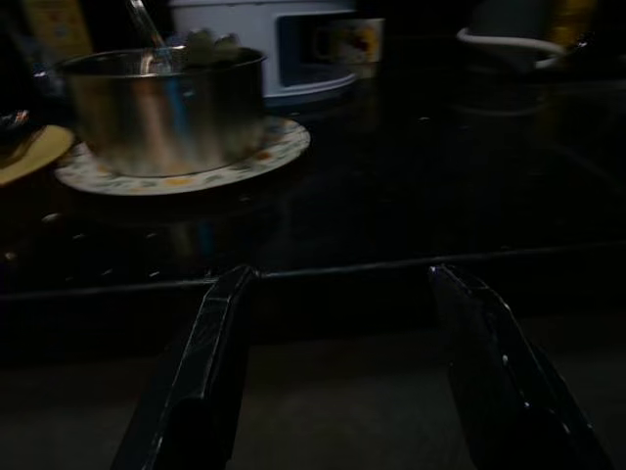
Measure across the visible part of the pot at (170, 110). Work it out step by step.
Real span ≈ 13.4 cm
Edge pixels: (77, 117), (263, 105)
Span in pixels = √((263 − 77)² + (117 − 105)²) = 186 px
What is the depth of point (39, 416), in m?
0.26
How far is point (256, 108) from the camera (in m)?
0.31
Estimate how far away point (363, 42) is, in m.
0.59
